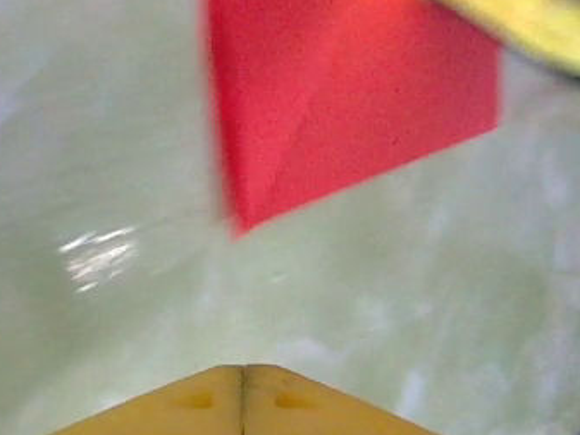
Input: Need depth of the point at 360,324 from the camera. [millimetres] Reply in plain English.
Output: The point at 360,324 has a depth from the camera of 156 millimetres.
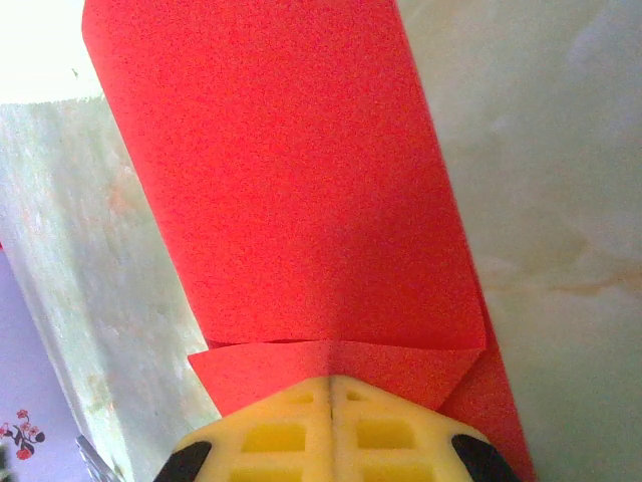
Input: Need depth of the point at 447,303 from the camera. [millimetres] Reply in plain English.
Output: The point at 447,303 has a depth from the camera of 65 millimetres.
